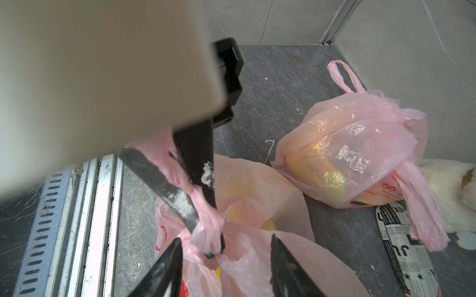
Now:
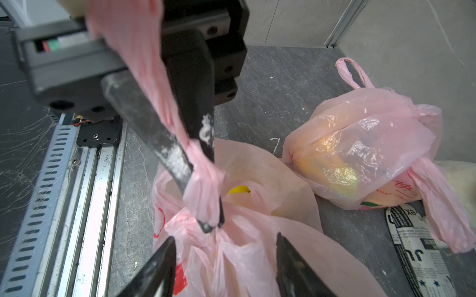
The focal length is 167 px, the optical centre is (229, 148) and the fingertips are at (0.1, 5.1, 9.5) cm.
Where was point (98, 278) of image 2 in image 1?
[104, 279]
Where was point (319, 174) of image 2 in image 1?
[310, 177]
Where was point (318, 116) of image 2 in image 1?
[309, 121]
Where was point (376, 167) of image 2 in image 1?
[361, 171]
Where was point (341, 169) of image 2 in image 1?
[330, 173]
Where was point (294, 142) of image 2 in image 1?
[286, 145]
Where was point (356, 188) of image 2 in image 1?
[344, 191]
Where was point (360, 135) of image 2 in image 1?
[347, 140]
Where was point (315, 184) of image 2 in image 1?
[306, 186]
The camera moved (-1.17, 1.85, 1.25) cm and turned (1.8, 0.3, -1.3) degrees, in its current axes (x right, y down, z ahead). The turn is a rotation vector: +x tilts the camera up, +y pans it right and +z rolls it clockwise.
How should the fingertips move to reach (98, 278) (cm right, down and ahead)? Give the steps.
Match in image 1: (104, 279)
Lens distortion: small
Corrected for the turn = (104, 279) rotated by (-1.8, -0.3, 1.3) degrees = (96, 285)
Shift in y = 285 - 278 = 7 px, too small to triangulate
Estimated depth ~ 23.1 cm
Right of the camera ~ -18.1 cm
Down from the camera ~ 16.9 cm
Offset = (right, down, depth) - fingertips = (-18.1, 16.9, 23.1) - (0.1, 5.1, 9.5) = (-18.2, 11.8, 13.6) cm
If I closed now, would that point be between the fingertips? no
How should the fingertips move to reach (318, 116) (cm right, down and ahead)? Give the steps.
Match in image 1: (309, 121)
Lens distortion: small
Corrected for the turn = (309, 121) rotated by (-1.8, -0.3, 1.3) degrees = (308, 128)
Shift in y = 128 - 116 = 12 px
Pixels from centre = 128 - 148 = -20 px
Depth = (focal length * move down - pixels from centre * move ahead) / shift = (167 * 1.85 - (-20) * 1.25) / 12 = (308.95 - (-25)) / 12 = 333.95 / 12 = 27.8 cm
Right of the camera ~ 14.9 cm
Down from the camera ~ -5.0 cm
Offset = (right, down, depth) - fingertips = (14.9, -5.0, 27.8) - (0.1, 5.1, 9.5) = (14.8, -10.1, 18.3) cm
If I closed now, would that point be between the fingertips? no
